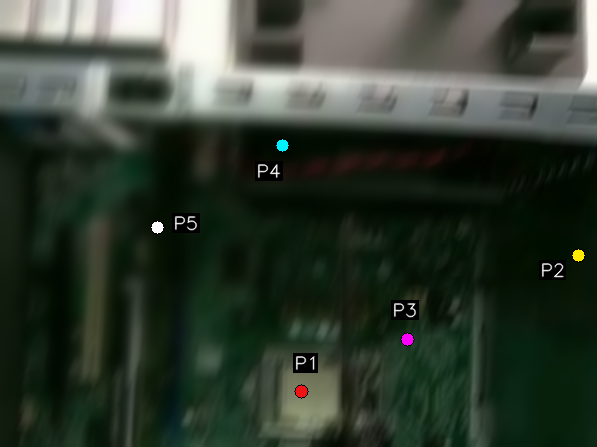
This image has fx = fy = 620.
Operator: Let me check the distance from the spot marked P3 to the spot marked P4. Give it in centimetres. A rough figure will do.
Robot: Roughly 18cm.
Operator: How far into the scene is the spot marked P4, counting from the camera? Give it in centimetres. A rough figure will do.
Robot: That's 21cm.
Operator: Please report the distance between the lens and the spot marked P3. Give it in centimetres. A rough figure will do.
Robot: 34cm, roughly.
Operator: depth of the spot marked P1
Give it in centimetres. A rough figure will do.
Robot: About 33cm from the camera.
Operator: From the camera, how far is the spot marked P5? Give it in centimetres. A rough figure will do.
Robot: Looks like 28cm.
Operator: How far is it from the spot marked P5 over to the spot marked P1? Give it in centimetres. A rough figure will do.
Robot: About 12cm apart.
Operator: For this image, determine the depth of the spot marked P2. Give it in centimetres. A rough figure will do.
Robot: Somewhere near 24cm.
